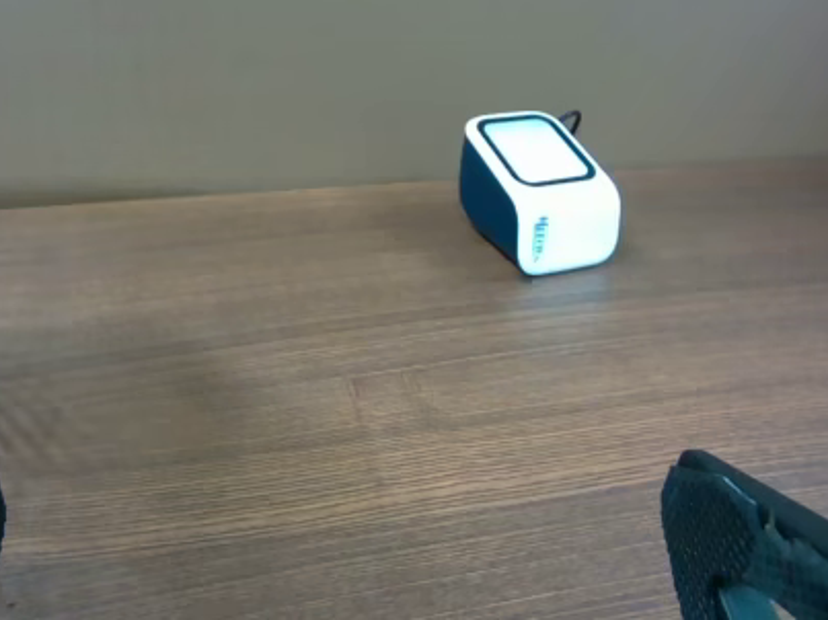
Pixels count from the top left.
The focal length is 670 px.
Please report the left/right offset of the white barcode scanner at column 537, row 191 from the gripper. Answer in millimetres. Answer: right: 142
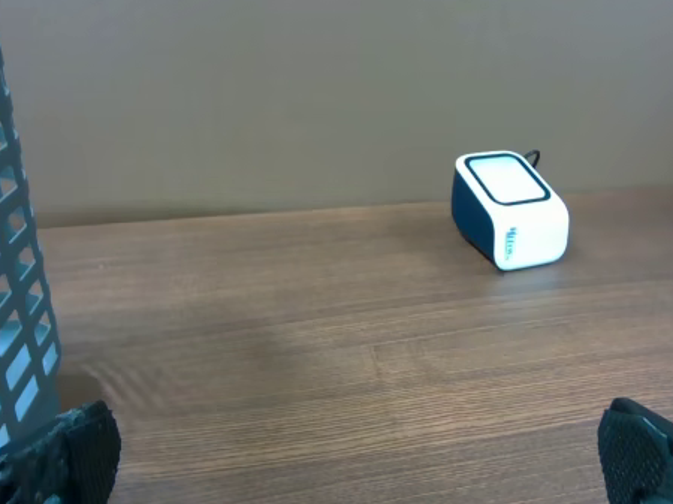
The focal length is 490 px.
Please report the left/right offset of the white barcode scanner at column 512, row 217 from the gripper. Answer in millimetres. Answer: right: 146
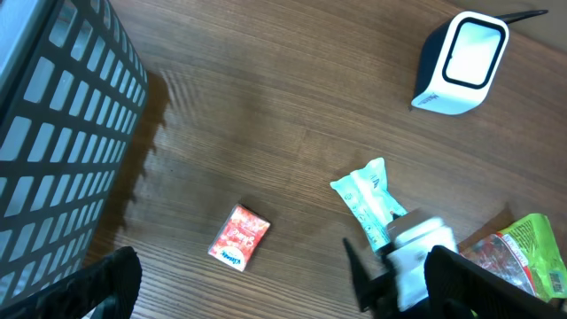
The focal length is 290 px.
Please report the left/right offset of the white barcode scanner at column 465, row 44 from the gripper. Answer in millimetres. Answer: right: 243
